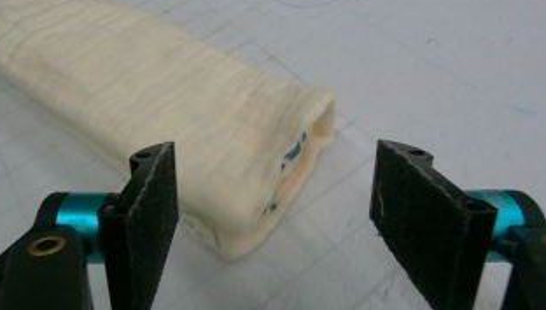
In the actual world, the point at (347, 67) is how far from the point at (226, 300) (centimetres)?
13.0
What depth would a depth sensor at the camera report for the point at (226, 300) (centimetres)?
13.5
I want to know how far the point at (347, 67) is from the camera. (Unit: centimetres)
20.2
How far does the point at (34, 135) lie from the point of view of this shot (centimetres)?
17.9
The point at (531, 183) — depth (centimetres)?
16.2
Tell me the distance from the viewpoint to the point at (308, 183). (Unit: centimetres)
16.3
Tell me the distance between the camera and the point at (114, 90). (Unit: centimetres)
17.1
